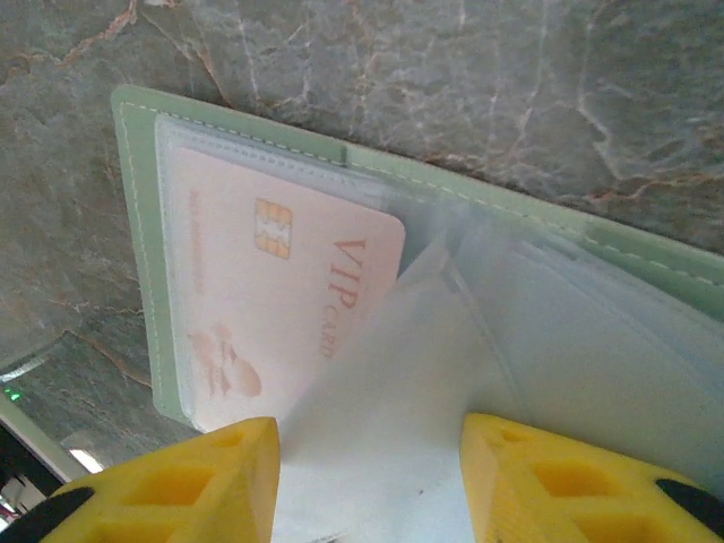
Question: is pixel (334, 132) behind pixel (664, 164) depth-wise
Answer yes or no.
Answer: Yes.

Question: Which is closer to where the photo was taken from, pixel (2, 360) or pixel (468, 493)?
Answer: It's pixel (468, 493).

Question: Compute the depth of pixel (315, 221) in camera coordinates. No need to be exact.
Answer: Roughly 0.09 metres from the viewpoint.

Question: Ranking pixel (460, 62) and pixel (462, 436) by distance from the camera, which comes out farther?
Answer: Pixel (462, 436) sits farther back.

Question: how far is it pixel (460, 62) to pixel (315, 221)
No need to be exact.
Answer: 0.04 metres

